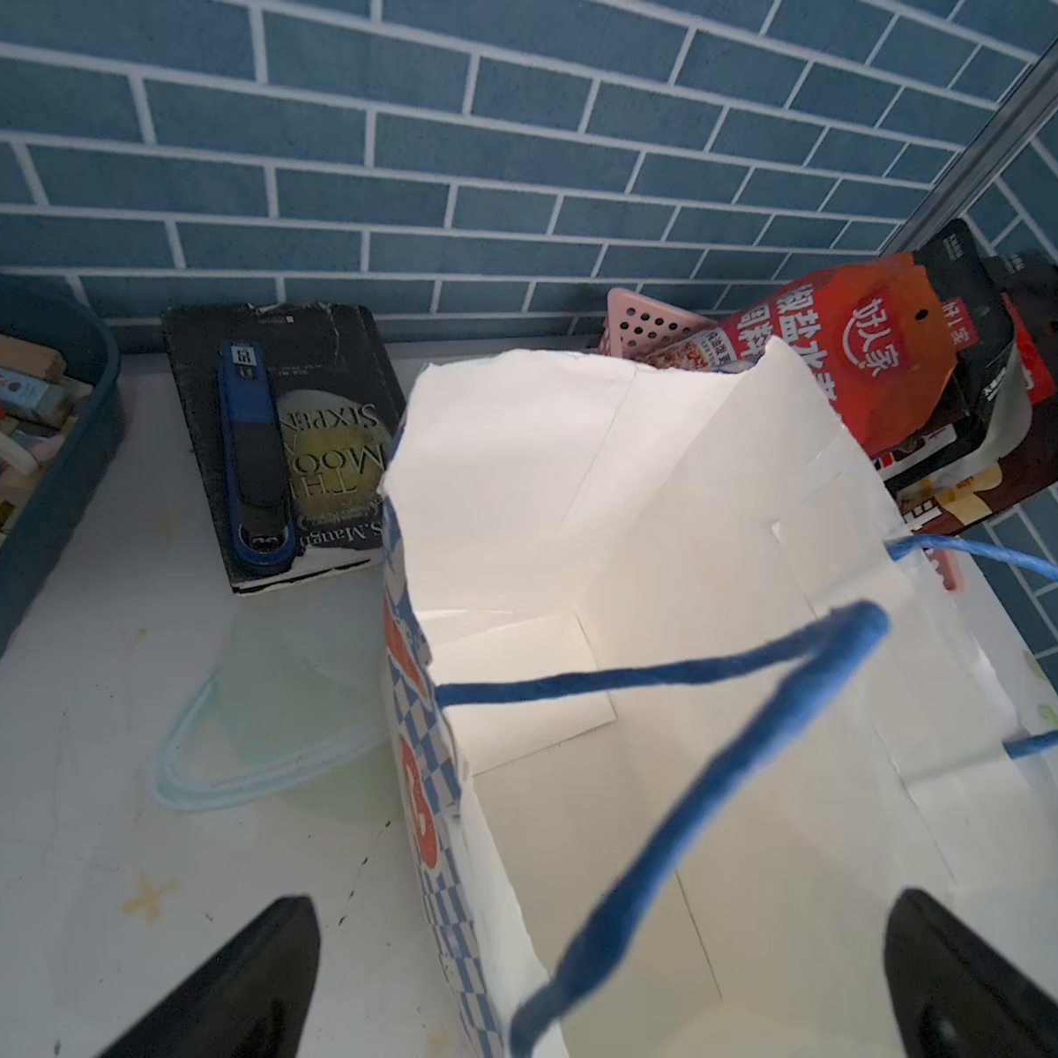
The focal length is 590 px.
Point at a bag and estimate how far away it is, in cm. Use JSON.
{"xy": [627, 512], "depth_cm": 35.2}
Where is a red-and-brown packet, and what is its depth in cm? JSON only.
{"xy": [861, 321], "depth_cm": 46.2}
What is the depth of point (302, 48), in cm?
33.4
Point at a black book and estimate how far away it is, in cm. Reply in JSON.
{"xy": [321, 350], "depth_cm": 46.1}
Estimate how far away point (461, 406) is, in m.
0.202
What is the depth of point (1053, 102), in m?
0.589
